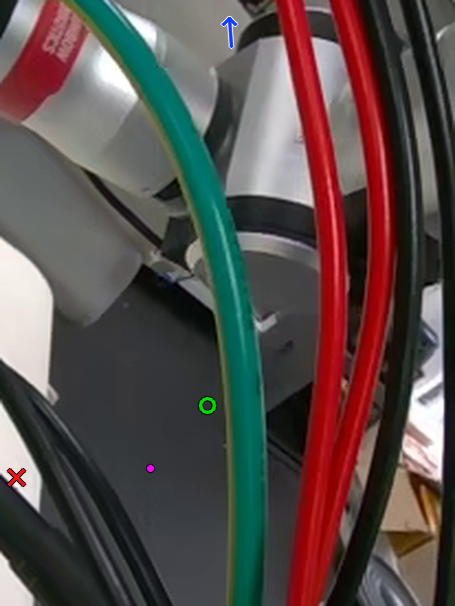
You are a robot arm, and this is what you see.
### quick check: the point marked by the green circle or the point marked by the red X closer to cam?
the point marked by the red X

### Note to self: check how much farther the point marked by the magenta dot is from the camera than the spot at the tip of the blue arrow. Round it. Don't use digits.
one foot

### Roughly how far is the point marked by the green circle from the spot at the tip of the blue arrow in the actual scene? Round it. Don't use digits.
four feet

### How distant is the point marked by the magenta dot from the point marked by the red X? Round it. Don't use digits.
five feet

